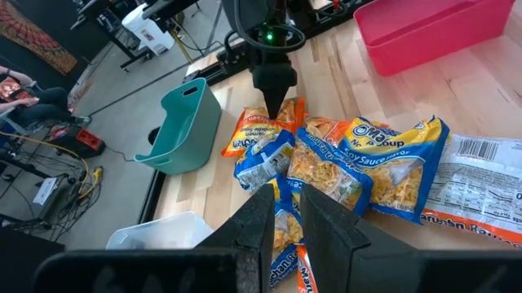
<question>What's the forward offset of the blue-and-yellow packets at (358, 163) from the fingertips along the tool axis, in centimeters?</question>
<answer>16.7</answer>
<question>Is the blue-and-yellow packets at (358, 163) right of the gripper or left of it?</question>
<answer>right</answer>
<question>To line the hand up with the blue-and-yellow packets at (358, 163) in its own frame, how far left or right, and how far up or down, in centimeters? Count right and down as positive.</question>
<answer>9.2, 5.7</answer>
